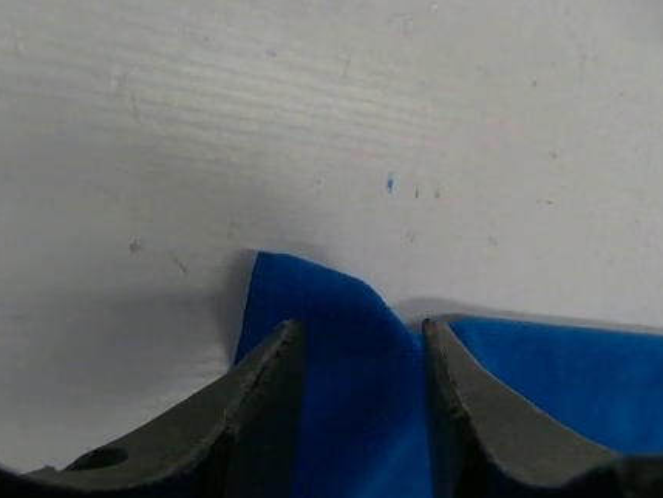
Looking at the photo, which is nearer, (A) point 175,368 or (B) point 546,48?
(A) point 175,368

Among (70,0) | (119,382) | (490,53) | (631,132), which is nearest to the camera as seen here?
(70,0)

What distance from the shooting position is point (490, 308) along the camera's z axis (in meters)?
0.217

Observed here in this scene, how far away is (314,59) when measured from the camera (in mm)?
174

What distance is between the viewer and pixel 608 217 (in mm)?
232

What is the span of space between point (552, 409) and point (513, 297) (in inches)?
1.99

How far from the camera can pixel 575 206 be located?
22.4cm

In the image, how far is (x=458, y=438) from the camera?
81 mm

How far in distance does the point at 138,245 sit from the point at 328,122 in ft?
0.207

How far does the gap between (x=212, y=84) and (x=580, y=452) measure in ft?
0.433

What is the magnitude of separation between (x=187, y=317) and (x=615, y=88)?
0.582 feet

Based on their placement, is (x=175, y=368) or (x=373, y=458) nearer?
(x=175, y=368)

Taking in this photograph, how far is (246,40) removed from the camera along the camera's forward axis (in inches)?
6.52

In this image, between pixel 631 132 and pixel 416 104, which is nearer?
pixel 416 104

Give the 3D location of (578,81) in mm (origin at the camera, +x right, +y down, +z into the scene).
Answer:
(92, -62, 213)

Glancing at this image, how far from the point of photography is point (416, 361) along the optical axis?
196 mm

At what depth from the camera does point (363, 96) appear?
182mm

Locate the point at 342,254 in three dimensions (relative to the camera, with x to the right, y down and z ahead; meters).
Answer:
(0.004, 0.002, 0.189)

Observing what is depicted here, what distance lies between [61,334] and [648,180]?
0.220m

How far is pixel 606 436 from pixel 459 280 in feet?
0.356

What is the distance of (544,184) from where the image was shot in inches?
8.50

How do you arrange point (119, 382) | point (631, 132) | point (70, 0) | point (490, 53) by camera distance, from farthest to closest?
point (631, 132), point (490, 53), point (119, 382), point (70, 0)

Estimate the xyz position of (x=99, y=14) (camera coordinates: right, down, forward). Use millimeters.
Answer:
(-56, -57, 151)
